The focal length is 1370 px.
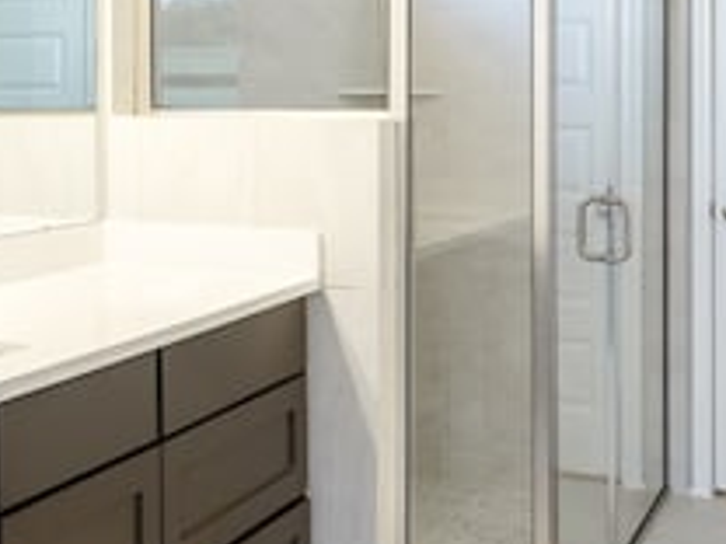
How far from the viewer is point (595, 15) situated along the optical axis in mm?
3441

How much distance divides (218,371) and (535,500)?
0.90 m

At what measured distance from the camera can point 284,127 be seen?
301 centimetres

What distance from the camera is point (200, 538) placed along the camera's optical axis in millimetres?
2564

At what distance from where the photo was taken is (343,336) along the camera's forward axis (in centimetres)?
302

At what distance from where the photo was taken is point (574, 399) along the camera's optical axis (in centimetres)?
344

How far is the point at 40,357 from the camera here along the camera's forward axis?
208 cm

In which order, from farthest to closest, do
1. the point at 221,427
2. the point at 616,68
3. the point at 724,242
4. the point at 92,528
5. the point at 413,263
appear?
the point at 724,242 > the point at 616,68 > the point at 413,263 > the point at 221,427 > the point at 92,528

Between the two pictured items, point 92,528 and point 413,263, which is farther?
point 413,263

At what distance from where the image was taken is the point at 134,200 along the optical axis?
3.15 metres

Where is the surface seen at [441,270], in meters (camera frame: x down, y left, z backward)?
(-0.01, -0.17, -3.14)

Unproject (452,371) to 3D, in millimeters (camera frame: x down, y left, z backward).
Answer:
(223, -198, -3161)

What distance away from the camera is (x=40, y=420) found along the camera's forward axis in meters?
2.04

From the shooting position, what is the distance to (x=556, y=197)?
3.14m

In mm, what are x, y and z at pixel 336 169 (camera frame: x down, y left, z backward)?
(-226, 59, -2973)

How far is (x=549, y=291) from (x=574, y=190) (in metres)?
0.34

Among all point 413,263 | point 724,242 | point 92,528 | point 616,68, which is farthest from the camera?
point 724,242

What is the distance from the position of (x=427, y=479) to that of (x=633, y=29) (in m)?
1.51

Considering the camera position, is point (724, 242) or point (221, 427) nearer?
point (221, 427)

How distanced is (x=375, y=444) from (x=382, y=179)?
1.90ft

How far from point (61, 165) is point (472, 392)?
1065mm

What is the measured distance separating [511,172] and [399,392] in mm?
549
